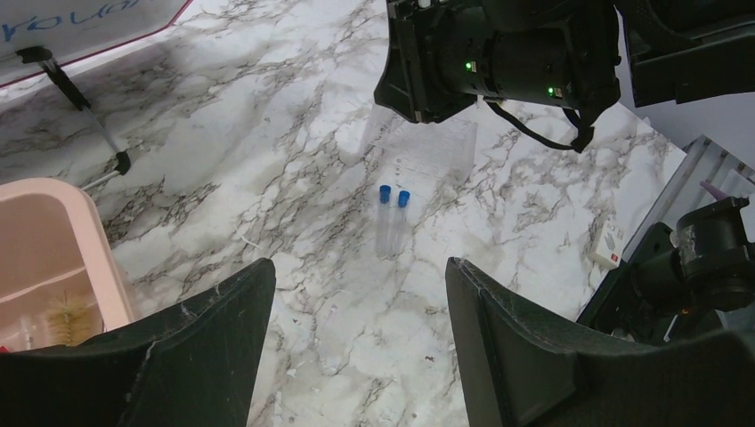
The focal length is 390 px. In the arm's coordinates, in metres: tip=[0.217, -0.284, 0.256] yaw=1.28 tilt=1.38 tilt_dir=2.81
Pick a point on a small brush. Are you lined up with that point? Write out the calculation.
Small brush: pixel (69, 319)
Where the gripper would land if lowered vertically: (323, 363)
Error right in the picture ≈ -0.215 m
Error up in the picture ≈ 0.028 m
Picture right, in the arm's axes = (cos(yaw), sin(yaw)) = (cos(1.28), sin(1.28)) = (0.287, 0.958)
Picture up, in the arm's axes = (-sin(yaw), cos(yaw)) = (-0.958, 0.287)
Move = error right * picture right + error up * picture up = -0.215 * (0.287, 0.958) + 0.028 * (-0.958, 0.287) = (-0.089, -0.198) m
Target = tip + move = (0.217, -0.284) + (-0.089, -0.198) = (0.128, -0.482) m
Length of the move = sqrt((-0.089)^2 + (-0.198)^2) = 0.217 m
Lined up (within 0.02 m)? 0.217 >= 0.02, so no
